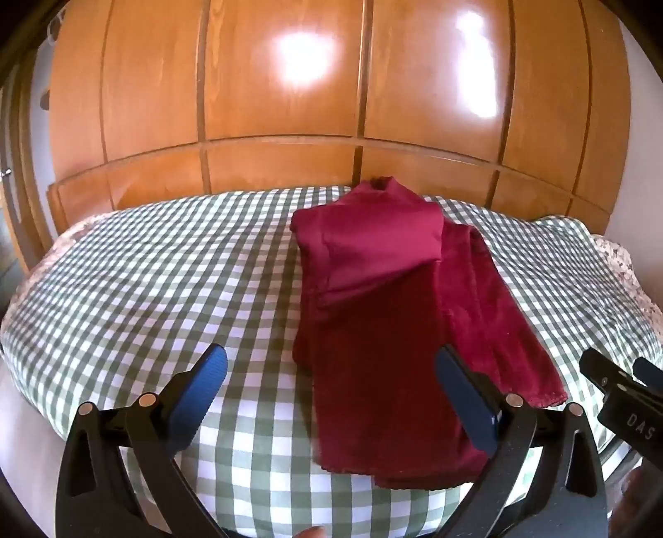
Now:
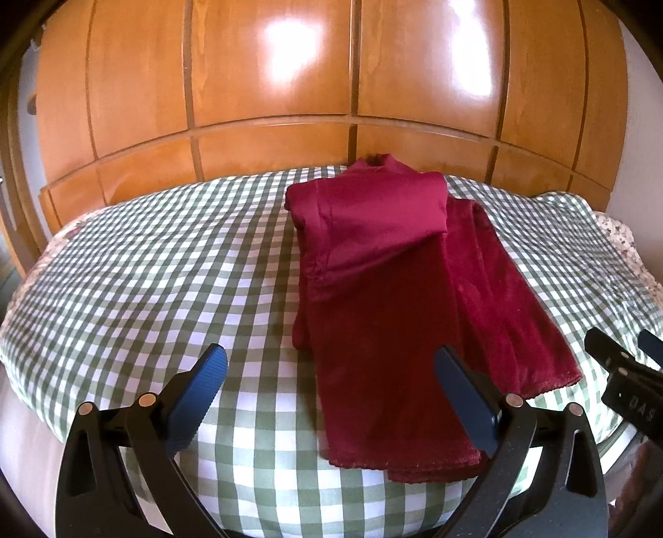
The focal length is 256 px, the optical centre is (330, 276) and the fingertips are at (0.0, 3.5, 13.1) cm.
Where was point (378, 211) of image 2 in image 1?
[377, 239]
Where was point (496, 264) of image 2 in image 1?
[489, 289]
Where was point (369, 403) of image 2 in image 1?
[361, 415]
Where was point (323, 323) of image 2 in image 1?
[321, 340]
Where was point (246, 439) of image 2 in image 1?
[245, 443]
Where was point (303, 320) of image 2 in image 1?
[303, 337]
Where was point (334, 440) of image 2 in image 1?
[327, 447]
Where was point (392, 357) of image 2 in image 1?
[384, 375]
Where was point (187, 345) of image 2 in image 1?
[192, 354]
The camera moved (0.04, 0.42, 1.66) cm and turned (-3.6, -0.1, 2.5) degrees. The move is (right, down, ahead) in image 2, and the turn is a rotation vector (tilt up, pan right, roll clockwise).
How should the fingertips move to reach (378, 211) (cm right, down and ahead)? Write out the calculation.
Match in image 1: (377, 239)
Lens distortion: small
With the camera's turn undone = (377, 239) rotated by (3.6, 0.1, -2.5) degrees = (376, 220)
Shift in y = 220 − 211 = 9 px, too small to triangulate
Estimated depth ≈ 22.1 cm
Right of the camera ≈ 4.4 cm
Down from the camera ≈ -5.9 cm
From the fingertips = (right, down, depth) − fingertips = (4.4, -5.9, 22.1) − (0.0, 3.5, 13.1) = (4.4, -9.4, 9.0) cm
If I closed now, would that point be between the fingertips? no
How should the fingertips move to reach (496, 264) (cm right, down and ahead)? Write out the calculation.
Match in image 1: (489, 289)
Lens distortion: too large to triangulate
Estimated depth ≈ 26.6 cm
Right of the camera ≈ 20.5 cm
Down from the camera ≈ -1.5 cm
From the fingertips = (right, down, depth) − fingertips = (20.5, -1.5, 26.6) − (0.0, 3.5, 13.1) = (20.5, -5.0, 13.5) cm
If I closed now, would that point be between the fingertips? no
